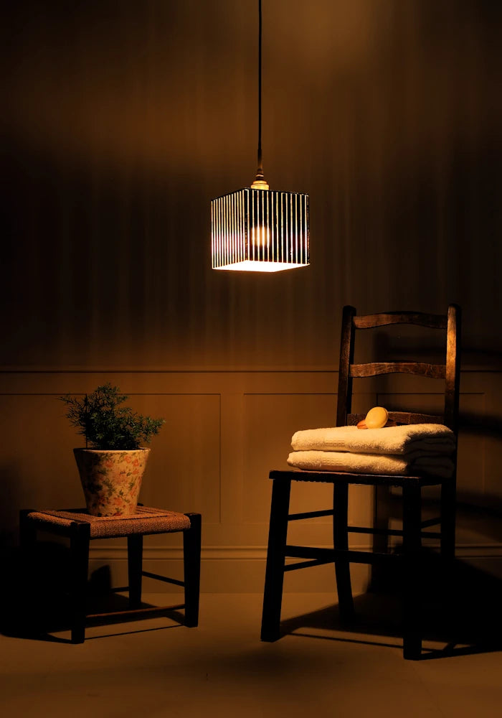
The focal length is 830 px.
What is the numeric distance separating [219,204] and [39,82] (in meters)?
1.08

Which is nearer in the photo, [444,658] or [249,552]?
[444,658]

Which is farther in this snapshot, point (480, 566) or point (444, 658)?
point (480, 566)

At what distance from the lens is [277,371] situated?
10.3ft

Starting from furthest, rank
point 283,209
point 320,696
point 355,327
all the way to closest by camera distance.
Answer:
point 355,327
point 283,209
point 320,696

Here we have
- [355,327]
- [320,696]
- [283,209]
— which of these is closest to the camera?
[320,696]

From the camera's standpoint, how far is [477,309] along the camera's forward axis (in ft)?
10.5

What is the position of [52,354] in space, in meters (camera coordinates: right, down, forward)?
(-0.74, -0.02, 3.09)

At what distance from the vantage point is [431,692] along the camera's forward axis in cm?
205

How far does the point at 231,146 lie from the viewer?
3.18 m

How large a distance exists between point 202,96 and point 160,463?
1399 mm

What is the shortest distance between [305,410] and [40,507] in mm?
1045

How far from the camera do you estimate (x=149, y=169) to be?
315cm

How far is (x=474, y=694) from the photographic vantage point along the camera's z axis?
204 centimetres

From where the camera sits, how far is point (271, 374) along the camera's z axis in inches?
124

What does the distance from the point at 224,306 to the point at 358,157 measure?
2.55 ft

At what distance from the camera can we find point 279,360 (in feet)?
10.3

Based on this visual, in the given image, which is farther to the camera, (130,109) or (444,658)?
(130,109)

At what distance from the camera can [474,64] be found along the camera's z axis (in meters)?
3.23

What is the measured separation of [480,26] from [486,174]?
578 millimetres

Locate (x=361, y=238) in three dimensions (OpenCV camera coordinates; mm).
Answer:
(422, -461, 3191)

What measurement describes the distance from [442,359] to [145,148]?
54.2 inches

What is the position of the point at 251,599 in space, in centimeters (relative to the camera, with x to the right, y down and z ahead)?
(0, 86, 299)
